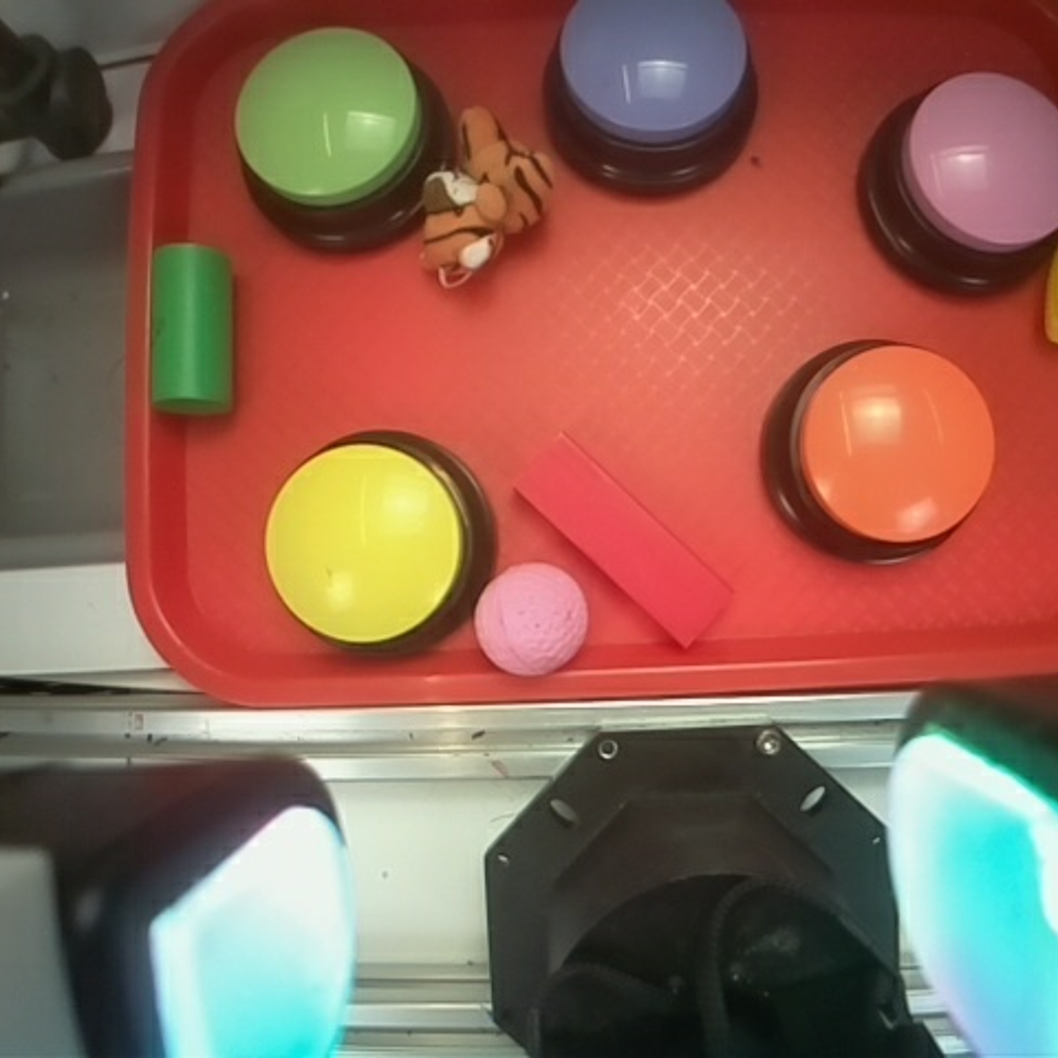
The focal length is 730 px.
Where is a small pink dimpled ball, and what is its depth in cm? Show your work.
Position in the image: (534, 620)
Edges: (474, 619), (587, 619)
Size in the image = 587 - 474 = 113 px
Physical size ≈ 4.1 cm
Distance = focal length * physical size / size in the image = 730 * 4.1 / 113 = 26.5 cm
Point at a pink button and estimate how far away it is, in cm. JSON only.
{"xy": [995, 162], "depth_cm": 26.0}
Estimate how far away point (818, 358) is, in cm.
27.8
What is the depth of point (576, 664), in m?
0.276
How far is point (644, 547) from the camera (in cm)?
27.5
